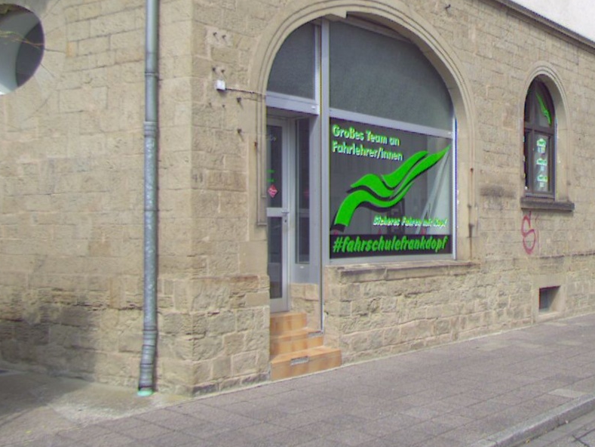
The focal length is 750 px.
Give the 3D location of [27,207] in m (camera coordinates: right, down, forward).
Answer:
(-2.66, -0.15, 7.82)

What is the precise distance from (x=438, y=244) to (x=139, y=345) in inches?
170

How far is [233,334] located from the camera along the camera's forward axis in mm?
6812

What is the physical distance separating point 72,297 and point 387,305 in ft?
10.8

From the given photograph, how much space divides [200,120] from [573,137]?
7.64 meters

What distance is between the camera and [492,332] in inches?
392

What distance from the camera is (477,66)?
9.89 meters

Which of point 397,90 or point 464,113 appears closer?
point 397,90

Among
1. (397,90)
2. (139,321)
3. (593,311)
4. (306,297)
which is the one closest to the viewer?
(139,321)

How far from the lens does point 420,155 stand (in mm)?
10621

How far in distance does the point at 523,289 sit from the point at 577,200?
2.38 metres

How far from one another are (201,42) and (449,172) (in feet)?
14.9

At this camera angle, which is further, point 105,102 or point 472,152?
point 472,152

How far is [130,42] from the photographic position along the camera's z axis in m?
7.01

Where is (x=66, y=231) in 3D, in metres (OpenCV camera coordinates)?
(-2.18, 0.08, 7.47)

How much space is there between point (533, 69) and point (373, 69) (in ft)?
11.7

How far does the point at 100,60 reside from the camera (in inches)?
284

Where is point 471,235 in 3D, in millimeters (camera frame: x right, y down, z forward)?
(2327, 164, 9765)

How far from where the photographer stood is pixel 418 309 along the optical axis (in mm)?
8813

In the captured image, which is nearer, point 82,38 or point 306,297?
point 82,38

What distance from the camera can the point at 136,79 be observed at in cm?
695

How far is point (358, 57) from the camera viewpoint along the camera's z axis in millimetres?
8435

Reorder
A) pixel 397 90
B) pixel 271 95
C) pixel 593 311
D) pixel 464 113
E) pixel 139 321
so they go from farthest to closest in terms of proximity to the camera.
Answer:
pixel 593 311 > pixel 464 113 > pixel 397 90 > pixel 271 95 > pixel 139 321
